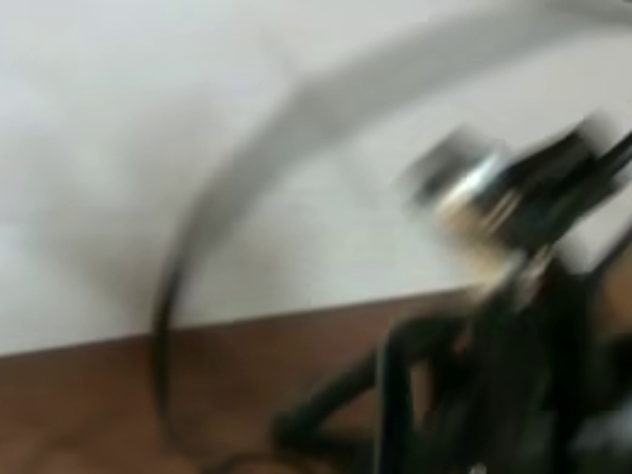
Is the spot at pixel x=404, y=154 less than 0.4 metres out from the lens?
no
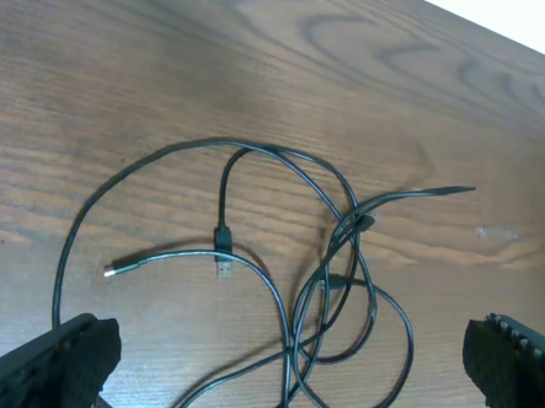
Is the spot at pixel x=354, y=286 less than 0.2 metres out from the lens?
no
